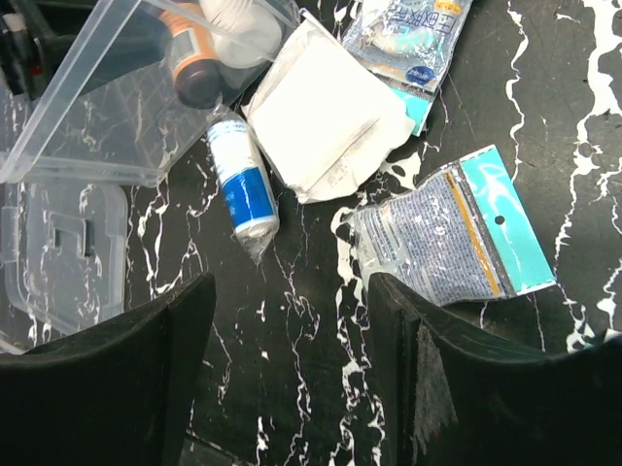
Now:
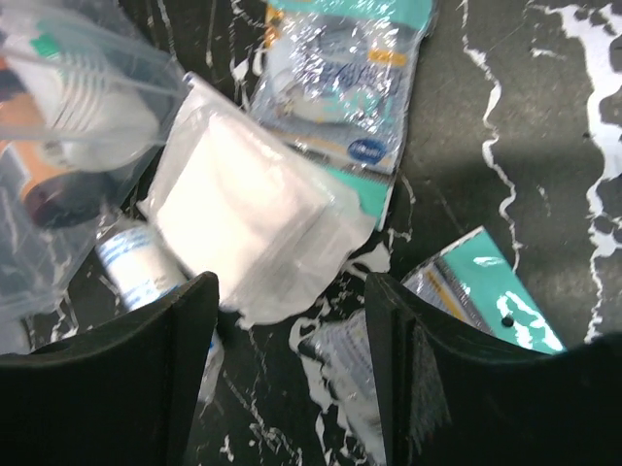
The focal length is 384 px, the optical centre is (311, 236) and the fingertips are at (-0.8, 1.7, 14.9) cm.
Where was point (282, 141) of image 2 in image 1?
[360, 64]
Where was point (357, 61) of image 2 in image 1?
[426, 8]
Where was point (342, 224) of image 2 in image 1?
[390, 126]
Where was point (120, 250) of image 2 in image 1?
[224, 131]
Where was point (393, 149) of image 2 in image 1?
[438, 74]
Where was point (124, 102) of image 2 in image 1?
[262, 11]
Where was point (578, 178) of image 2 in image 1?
[573, 113]
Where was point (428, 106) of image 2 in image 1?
[471, 50]
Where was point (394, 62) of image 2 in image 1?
[451, 11]
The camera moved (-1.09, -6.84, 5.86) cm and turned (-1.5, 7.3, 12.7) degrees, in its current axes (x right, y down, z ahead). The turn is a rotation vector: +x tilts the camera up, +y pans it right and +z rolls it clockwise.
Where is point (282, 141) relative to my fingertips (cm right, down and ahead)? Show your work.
Same point in image 1: (360, 64)
Lens distortion: small
With the camera's turn undone = (360, 64) rotated by (1.5, -7.3, -12.7) degrees = (271, 51)
Disparity in y = 51 - 141 = -90 px
Pixels from centre = 51 - 236 = -185 px
Depth = (focal length * move down - pixels from centre * move ahead) / disparity = (384 * (-6.84) - (-185) * 5.86) / (-90) = (-2626.56 - (-1084.1)) / (-90) = -1542.46 / (-90) = 17.1 cm
Right of the camera = (x - centre x) * depth / focal length = (282 - 311) * 17.1 / 384 = -1.3 cm
Down from the camera = (y - centre y) * depth / focal length = (141 - 236) * 17.1 / 384 = -4.2 cm
Offset = (right, down, depth) - fingertips = (-1.3, -4.2, 17.1) - (-0.8, 1.7, 14.9) = (-0.5, -5.9, 2.2) cm
Is that point where the fingertips would close? no
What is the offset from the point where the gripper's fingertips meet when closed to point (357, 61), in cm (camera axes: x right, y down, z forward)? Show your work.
Same point in image 1: (426, 8)
Lens distortion: small
With the camera's turn undone = (426, 8) rotated by (1.5, -7.3, -12.7) degrees = (323, -15)
Disparity in y = -15 - 61 = -76 px
Pixels from centre = -15 - 236 = -251 px
Depth = (focal length * move down - pixels from centre * move ahead) / disparity = (384 * (-6.84) - (-251) * 5.86) / (-76) = (-2626.56 - (-1470.86)) / (-76) = -1155.7 / (-76) = 15.2 cm
Right of the camera = (x - centre x) * depth / focal length = (357 - 311) * 15.2 / 384 = 1.8 cm
Down from the camera = (y - centre y) * depth / focal length = (61 - 236) * 15.2 / 384 = -6.9 cm
Offset = (right, down, depth) - fingertips = (1.8, -6.9, 15.2) - (-0.8, 1.7, 14.9) = (2.6, -8.6, 0.3) cm
Is that point where the fingertips would close? no
